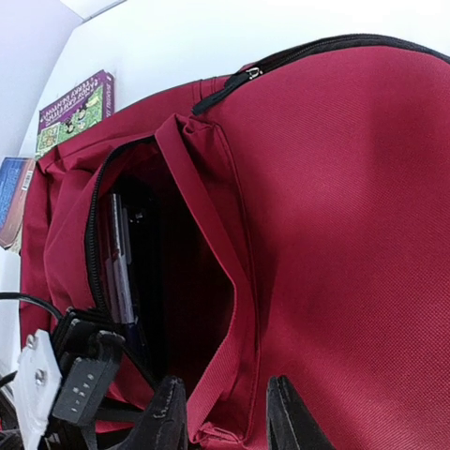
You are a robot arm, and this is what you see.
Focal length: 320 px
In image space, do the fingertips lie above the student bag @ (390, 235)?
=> No.
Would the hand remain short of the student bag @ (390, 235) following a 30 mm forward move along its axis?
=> yes
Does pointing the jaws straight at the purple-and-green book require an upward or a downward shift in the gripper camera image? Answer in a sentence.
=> Going by the hand-eye camera, the hand must shift toward the purple-and-green book up.
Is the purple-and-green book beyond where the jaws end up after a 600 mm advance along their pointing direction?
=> no
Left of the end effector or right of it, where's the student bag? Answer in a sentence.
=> For alignment with the student bag, the direction of travel is right.
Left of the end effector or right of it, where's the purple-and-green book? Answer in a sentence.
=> To grasp the purple-and-green book, the jaws have to slide left.
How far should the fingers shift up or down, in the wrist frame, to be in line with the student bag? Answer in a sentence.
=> Relative to where the jaws point in the wrist view, the student bag is 19 mm up.
